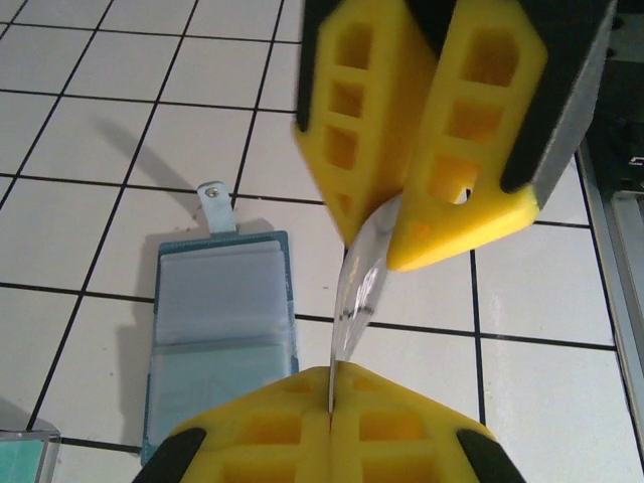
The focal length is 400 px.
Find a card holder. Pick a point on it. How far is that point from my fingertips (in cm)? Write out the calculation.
Where the fingertips would meet: pixel (326, 388), depth: about 9.4 cm
Card holder: pixel (219, 320), depth: about 28.6 cm
Forward = object depth - fingertip depth = 28.6 - 9.4 = 19.2 cm
Right of the fingertips: about -7.4 cm
Down from the fingertips: about 2.1 cm
Straight-line distance = sqrt(forward^2 + right^2 + down^2) = sqrt(19.2^2 + (-7.4)^2 + 2.1^2) = 20.7 cm
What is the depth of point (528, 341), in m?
0.286
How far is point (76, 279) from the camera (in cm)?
31.0
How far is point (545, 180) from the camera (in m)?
0.081
